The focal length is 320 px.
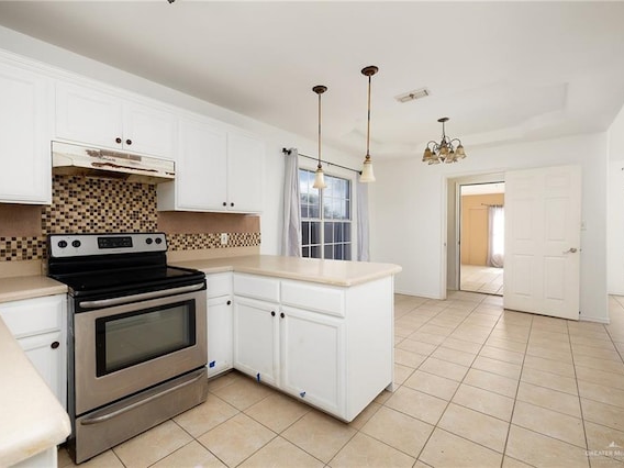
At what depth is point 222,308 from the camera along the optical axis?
246cm

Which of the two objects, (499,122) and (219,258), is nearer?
(219,258)

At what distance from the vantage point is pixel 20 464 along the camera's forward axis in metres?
0.54

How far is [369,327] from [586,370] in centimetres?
213

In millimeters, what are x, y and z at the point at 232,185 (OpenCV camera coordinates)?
(-732, -446, 2863)

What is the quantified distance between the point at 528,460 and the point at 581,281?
3.54m

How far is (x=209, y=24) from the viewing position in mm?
1924

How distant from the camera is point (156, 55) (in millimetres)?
2234

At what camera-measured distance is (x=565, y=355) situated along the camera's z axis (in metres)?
3.13

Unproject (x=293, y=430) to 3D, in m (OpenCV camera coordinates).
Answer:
(-0.11, 1.20, 1.93)

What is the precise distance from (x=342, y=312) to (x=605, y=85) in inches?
121

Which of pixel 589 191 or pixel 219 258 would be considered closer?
pixel 219 258

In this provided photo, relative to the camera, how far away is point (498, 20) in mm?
1953

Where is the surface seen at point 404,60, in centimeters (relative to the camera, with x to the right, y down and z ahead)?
(68, -128, 239)

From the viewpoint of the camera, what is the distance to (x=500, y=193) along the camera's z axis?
31.7 ft

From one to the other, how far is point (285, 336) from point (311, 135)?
9.24 feet

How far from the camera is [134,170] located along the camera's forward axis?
6.90 feet

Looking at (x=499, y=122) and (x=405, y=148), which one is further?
(x=405, y=148)

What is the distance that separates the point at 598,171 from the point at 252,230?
14.6 feet

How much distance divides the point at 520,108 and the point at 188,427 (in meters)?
4.36

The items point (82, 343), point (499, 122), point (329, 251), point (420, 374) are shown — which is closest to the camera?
point (82, 343)

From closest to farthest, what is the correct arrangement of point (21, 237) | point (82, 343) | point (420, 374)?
point (82, 343) → point (21, 237) → point (420, 374)

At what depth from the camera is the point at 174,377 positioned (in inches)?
78.5
